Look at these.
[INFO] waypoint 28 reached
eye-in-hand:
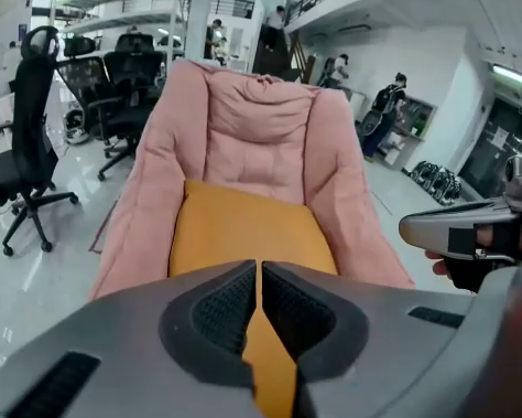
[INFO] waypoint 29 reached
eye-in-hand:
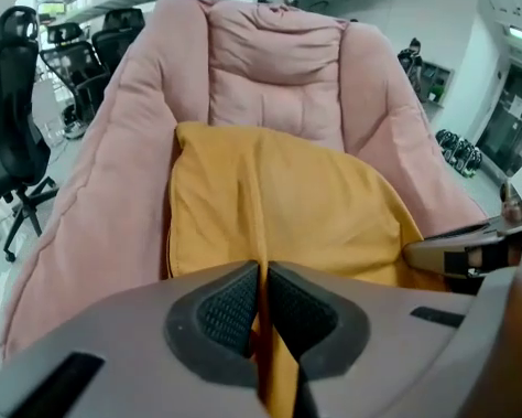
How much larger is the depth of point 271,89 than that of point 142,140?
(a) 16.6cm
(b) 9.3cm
a
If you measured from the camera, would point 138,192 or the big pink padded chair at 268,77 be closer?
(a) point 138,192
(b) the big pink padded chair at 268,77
a
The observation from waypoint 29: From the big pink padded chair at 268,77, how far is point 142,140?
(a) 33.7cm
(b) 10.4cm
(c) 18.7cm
a
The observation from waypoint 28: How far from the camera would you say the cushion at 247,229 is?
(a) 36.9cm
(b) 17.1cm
a
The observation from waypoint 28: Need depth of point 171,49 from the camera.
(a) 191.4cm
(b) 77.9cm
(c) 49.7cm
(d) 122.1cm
d
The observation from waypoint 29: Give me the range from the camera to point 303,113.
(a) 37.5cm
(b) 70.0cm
a
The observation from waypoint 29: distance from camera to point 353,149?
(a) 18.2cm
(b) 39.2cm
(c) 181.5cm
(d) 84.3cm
b
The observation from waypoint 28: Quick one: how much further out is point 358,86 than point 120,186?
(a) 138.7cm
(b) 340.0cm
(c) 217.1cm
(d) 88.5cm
c
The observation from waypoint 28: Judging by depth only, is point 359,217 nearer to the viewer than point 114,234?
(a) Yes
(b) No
b
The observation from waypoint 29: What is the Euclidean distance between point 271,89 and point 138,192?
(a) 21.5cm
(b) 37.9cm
b
